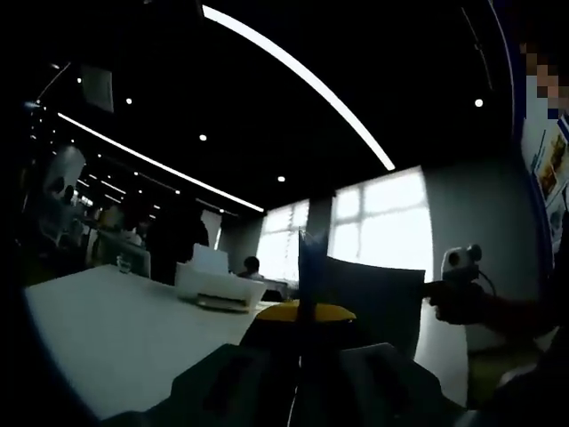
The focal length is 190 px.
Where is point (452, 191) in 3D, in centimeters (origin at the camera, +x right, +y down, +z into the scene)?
(207.1, -30.7, 194.8)

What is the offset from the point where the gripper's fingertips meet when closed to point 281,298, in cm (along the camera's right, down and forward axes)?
(-20.4, 82.1, 167.1)

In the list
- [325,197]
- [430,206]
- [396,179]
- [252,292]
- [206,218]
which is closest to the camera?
[252,292]

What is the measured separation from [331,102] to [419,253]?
211.4cm

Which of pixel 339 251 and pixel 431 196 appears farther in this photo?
pixel 339 251

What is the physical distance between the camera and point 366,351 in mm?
50

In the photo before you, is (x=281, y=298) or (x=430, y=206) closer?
(x=281, y=298)

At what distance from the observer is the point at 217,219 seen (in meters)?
5.768

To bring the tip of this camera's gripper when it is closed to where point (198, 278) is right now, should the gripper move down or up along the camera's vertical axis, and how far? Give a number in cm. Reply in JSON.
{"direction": "down", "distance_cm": 21.9}

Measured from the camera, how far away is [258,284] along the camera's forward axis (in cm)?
83.8

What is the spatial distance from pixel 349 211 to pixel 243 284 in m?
2.720

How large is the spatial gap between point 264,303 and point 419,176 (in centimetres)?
271.6

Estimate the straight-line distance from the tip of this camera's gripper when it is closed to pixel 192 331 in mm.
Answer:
418

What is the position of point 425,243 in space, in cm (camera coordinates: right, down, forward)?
(164.0, 38.6, 206.8)

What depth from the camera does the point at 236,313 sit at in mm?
664

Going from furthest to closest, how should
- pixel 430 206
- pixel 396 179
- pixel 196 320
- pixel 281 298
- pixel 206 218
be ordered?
pixel 206 218 > pixel 396 179 > pixel 430 206 > pixel 281 298 > pixel 196 320

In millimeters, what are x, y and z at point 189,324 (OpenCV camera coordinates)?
(-304, 300, 378)

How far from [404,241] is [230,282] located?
7.686 feet

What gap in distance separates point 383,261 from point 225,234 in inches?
229.43

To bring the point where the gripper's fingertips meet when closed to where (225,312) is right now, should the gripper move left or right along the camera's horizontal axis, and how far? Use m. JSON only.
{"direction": "left", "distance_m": 0.302}

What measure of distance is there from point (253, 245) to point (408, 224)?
161.96 inches

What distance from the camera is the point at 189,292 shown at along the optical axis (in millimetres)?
638

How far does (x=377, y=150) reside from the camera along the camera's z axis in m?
2.207

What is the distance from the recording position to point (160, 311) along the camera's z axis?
369mm

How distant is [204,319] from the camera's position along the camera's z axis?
1.514 feet

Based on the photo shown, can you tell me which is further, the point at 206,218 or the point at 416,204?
the point at 206,218

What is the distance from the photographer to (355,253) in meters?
2.855
